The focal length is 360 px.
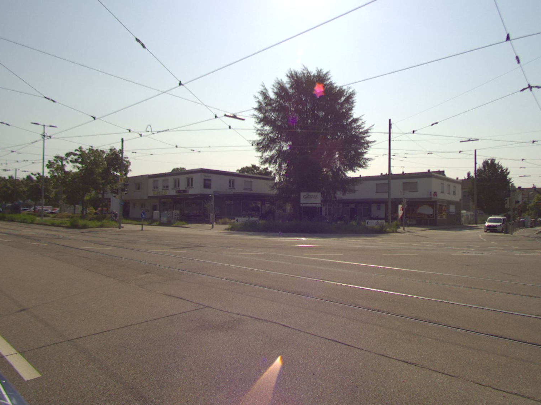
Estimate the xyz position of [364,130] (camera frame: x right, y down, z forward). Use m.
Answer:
(10.56, -7.82, 39.70)

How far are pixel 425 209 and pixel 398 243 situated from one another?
35412 millimetres

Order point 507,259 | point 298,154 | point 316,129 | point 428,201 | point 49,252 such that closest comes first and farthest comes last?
1. point 507,259
2. point 49,252
3. point 316,129
4. point 298,154
5. point 428,201

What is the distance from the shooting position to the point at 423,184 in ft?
158

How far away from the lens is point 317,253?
1280cm

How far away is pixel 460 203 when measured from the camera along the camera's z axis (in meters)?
57.1

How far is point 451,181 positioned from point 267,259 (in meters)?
50.8

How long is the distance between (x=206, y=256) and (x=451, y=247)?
1118 centimetres

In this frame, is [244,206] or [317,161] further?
[244,206]

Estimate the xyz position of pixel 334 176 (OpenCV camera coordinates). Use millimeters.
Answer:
(8302, -3210, 45763)

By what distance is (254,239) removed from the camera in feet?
61.6

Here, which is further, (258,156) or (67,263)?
(258,156)

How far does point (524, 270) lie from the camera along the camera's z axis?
9.18 metres

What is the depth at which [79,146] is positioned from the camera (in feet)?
188

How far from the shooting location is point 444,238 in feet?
74.9

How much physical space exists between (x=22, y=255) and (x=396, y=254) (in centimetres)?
1212

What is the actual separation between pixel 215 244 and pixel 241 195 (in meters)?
31.1

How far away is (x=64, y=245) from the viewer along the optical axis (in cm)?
1466

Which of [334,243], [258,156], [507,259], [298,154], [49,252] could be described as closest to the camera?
[507,259]

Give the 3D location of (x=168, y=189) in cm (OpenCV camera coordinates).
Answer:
(-1477, -181, 5218)

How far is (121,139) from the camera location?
47.6m

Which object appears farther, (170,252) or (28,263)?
(170,252)

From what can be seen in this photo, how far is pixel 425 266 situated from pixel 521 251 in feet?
25.7
